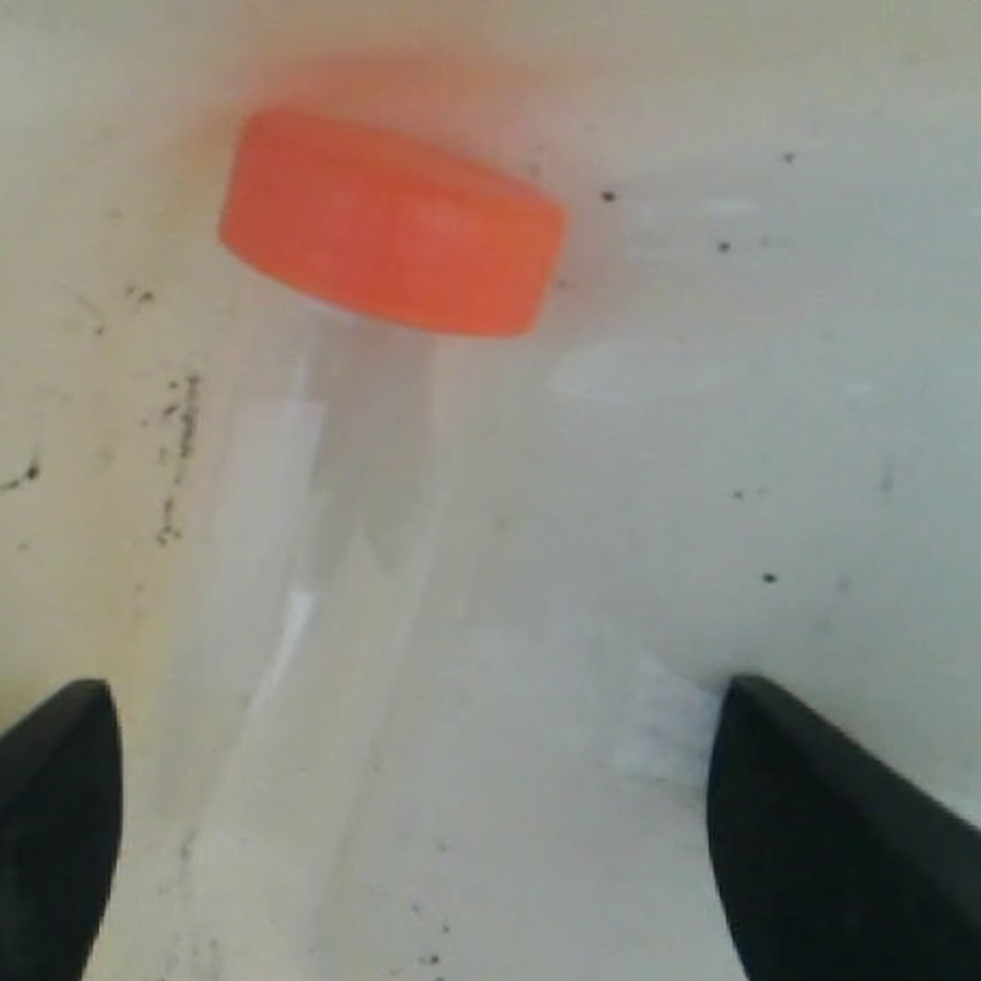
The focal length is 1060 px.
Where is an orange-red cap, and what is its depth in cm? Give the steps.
Position in the image: (392, 221)
Edges: (229, 179), (553, 272)
Apparent size = sqrt((553 - 229)^2 + (272 - 179)^2) = 337 px
Physical size: about 3.3 cm
Depth = focal length * physical size / apparent size = 1060 * 3.3 / 337 = 10.4 cm
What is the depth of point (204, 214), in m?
0.124
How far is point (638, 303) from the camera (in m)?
0.115
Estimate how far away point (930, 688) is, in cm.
11.4
